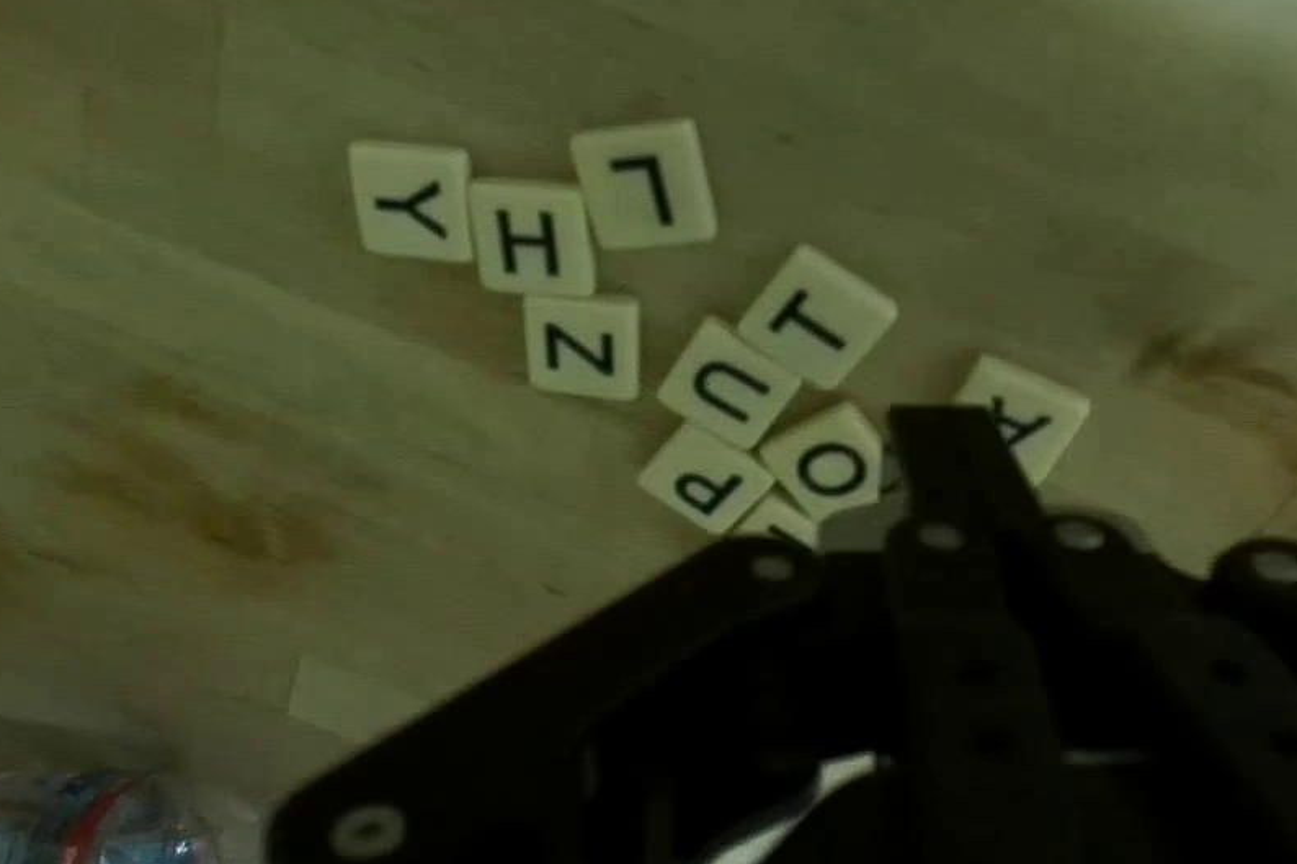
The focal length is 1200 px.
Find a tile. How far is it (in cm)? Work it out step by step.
Position in the image: (819, 316)
Opposite edges: (768, 284), (867, 354)
Size in pixels = sqrt((867 - 768)^2 + (354 - 284)^2) = 121 px
Real size: about 1.9 cm
Distance from the camera = focal length * real size / size in pixels = 1200 * 1.9 / 121 = 18.8 cm
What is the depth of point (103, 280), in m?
0.214
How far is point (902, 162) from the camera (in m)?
0.173
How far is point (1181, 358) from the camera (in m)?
0.181
